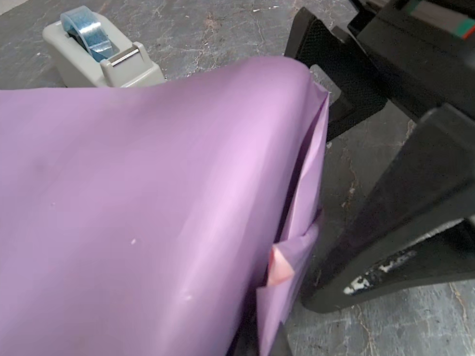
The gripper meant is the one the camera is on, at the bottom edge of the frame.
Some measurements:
How would you describe where the grey-white tape dispenser at x=101, y=56 is, relative to the fingers, on all three gripper axes? [centimetres]
Answer:
left by 13.6, up by 3.9, forward by 22.8
